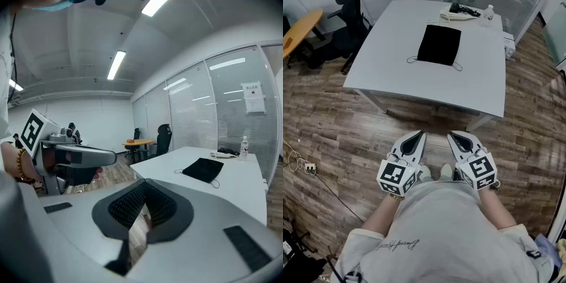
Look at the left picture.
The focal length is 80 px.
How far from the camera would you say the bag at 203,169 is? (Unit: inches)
The camera is 20.9 in from the bag at 203,169.

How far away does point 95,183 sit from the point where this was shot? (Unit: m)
It's about 1.654 m away.

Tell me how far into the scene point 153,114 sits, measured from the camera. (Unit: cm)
About 261.6 cm.

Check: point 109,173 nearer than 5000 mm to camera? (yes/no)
Yes.

